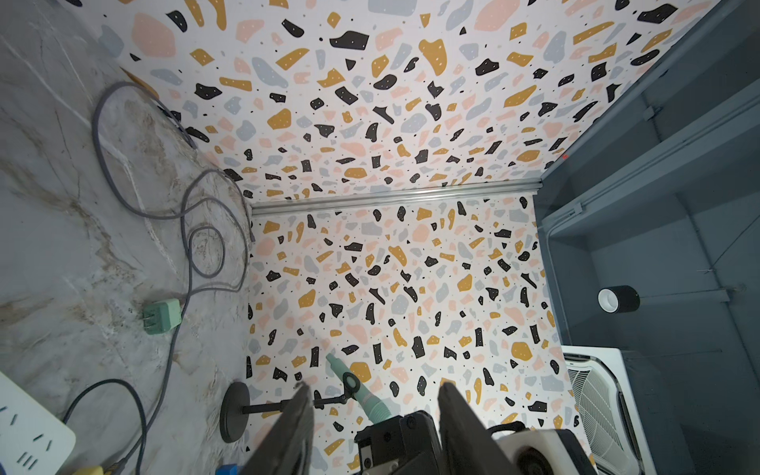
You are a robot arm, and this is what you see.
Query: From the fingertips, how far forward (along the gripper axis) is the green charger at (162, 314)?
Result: 0.25 metres
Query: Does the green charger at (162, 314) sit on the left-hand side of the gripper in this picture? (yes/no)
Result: yes
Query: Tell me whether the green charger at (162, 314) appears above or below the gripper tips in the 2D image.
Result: above
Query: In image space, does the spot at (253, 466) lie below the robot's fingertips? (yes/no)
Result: yes
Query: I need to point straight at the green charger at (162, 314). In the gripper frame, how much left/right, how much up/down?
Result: left by 0.31 metres and down by 0.17 metres
